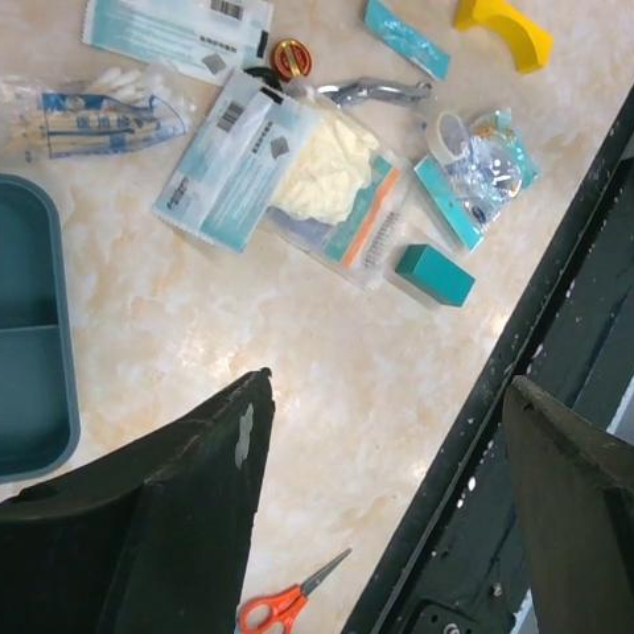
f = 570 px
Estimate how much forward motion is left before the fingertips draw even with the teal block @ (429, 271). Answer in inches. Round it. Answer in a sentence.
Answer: For the fingertips to be even with the teal block @ (429, 271), the arm must advance 8 inches.
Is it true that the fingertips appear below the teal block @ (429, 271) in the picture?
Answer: Yes.
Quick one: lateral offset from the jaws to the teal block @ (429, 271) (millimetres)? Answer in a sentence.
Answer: I need to move sideways to line up with the teal block @ (429, 271), and the move is 33 millimetres right.
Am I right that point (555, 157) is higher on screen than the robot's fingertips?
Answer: Yes.
